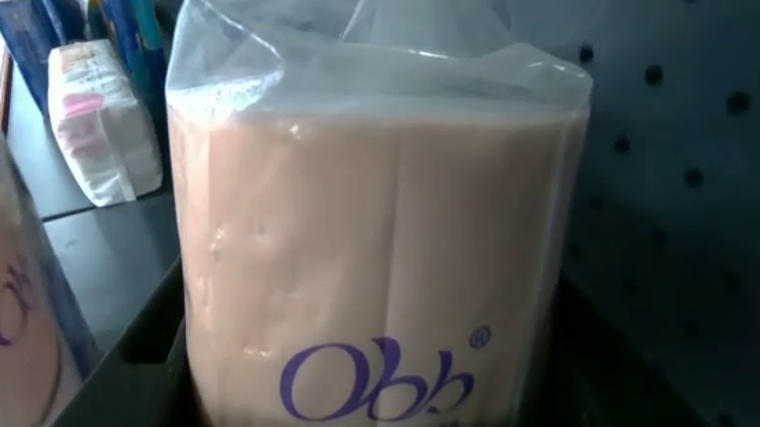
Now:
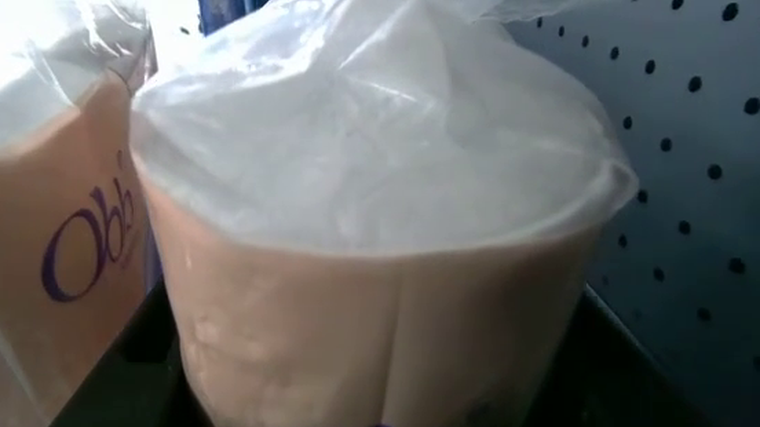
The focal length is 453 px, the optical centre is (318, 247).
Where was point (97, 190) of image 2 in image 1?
[10, 267]
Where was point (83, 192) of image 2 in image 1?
[5, 270]
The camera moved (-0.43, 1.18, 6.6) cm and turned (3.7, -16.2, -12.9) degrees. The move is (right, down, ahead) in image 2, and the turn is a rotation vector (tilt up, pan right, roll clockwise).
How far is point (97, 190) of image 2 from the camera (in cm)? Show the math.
Same point in image 1: (10, 267)
Lens distortion: small
Corrected for the turn = (10, 267) rotated by (-3.7, 16.2, 12.9) degrees = (170, 245)
Shift in x = 170 − 97 = 73 px
Pixels from centre = 170 − 318 = -148 px
Depth = (focal length × move right − pixels from centre × move ahead) ÷ shift = (453 × (-0.43) − (-148) × 6.6) ÷ 73 = (-194.79 − (-976.8)) ÷ 73 = 782.01 ÷ 73 = 10.7 cm
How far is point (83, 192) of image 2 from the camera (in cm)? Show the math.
Same point in image 1: (5, 270)
Lens distortion: small
Corrected for the turn = (5, 270) rotated by (-3.7, 16.2, 12.9) degrees = (165, 246)
Shift in x = 165 − 83 = 82 px
Pixels from centre = 165 − 318 = -153 px
Depth = (focal length × move right − pixels from centre × move ahead) ÷ shift = (453 × (-0.43) − (-153) × 6.6) ÷ 82 = (-194.79 − (-1009.8)) ÷ 82 = 815.01 ÷ 82 = 9.9 cm
